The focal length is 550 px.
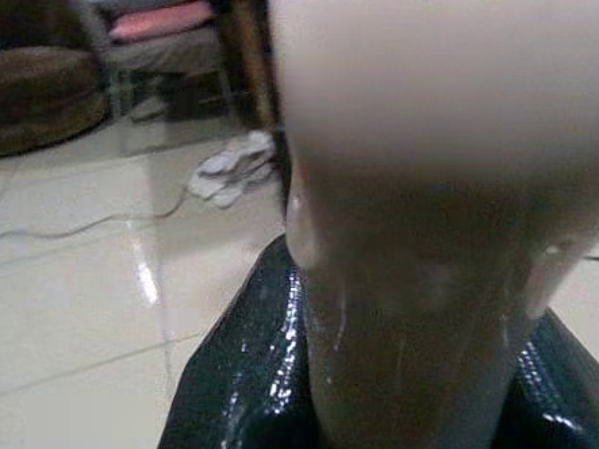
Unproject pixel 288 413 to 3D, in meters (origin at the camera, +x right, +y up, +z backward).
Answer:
(-0.001, -0.019, -0.057)

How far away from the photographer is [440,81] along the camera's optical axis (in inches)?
2.17

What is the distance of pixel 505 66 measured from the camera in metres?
0.055

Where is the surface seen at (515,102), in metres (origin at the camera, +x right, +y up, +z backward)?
(0.022, 0.013, -0.056)

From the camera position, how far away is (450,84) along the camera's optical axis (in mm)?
55

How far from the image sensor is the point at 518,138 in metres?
0.057

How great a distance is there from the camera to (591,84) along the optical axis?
0.187 ft

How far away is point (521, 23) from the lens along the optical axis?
0.175 feet

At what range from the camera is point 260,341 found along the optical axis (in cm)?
6.2

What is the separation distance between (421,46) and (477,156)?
0.013 m

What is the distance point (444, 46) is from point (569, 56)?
14mm

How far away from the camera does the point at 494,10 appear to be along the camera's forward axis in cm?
5.2

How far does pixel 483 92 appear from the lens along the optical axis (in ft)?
0.181

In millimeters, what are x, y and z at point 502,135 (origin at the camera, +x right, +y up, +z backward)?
(21, 9, -56)
